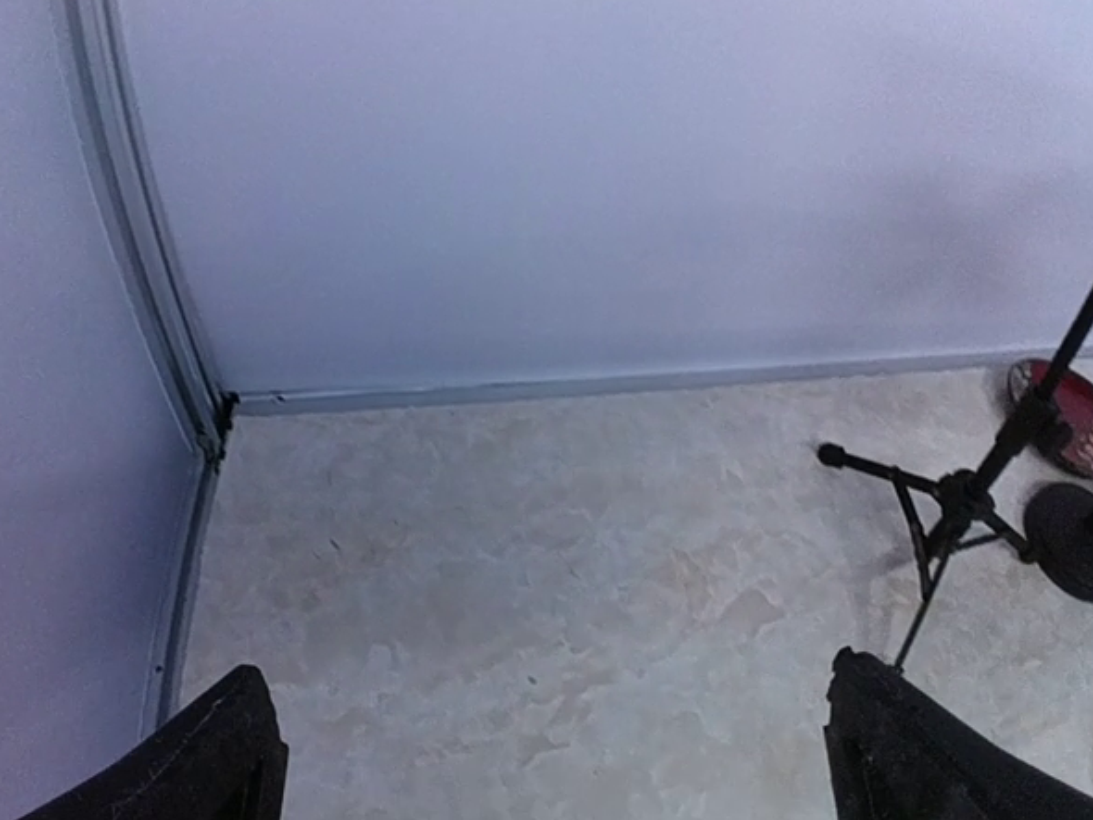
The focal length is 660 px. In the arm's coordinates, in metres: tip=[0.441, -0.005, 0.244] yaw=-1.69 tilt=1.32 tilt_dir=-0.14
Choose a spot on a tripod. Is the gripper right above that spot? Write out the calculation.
Tripod: pixel (960, 491)
Spot straight below the gripper: below the image
Offset right in the image ≈ 0.252 m
Offset up in the image ≈ 0.167 m
Image right, in the arm's axes = (cos(yaw), sin(yaw)) = (cos(-1.69), sin(-1.69)) = (-0.119, -0.993)
Image up, in the arm's axes = (-sin(yaw), cos(yaw)) = (0.993, -0.119)
Move = offset right × image right + offset up × image up = 0.252 × (-0.119, -0.993) + 0.167 × (0.993, -0.119) = (0.136, -0.270) m
Goal = tip + move = (0.441, -0.005) + (0.136, -0.270) = (0.577, -0.275) m
Length of the move = √(0.136² + (-0.270)²) = 0.302 m
Lined up (within 0.02 m)? 0.302 ≥ 0.02, so no
